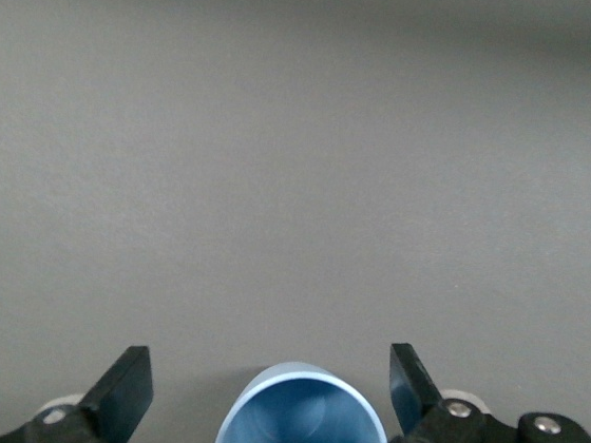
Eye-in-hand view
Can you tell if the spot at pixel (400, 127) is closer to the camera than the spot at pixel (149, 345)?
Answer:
no
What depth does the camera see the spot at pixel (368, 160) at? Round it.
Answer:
approximately 33 cm
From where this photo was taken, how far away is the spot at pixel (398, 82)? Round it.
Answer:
approximately 34 cm
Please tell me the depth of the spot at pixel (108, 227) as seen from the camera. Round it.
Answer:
approximately 30 cm
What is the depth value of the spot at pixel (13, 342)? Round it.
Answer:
approximately 28 cm
